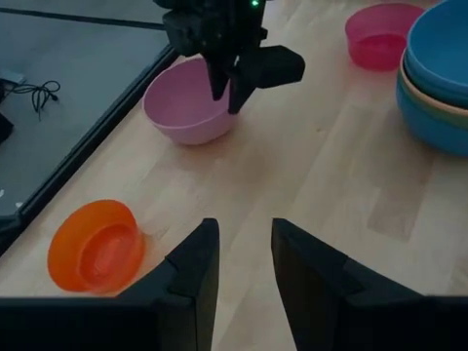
In the left-right direction, the pink bowl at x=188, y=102 is displaced from the claw by 60 mm left.
In the gripper's forward direction, the gap from the tips to the pink bowl measures 419 mm.
